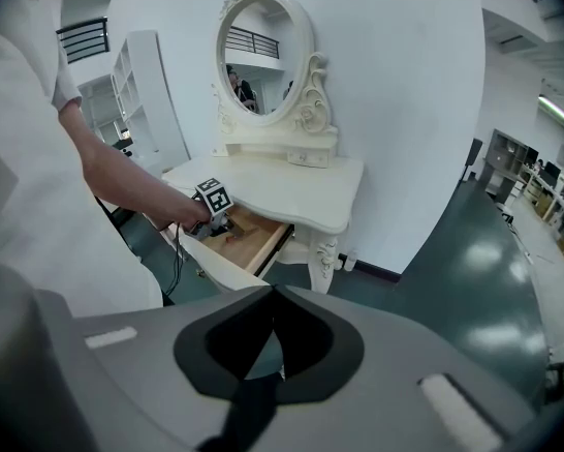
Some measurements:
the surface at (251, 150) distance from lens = 80 cm
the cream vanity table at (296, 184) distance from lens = 51 cm
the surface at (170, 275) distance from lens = 115 cm
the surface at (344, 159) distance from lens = 62 cm
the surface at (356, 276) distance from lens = 106 cm
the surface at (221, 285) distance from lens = 32 cm
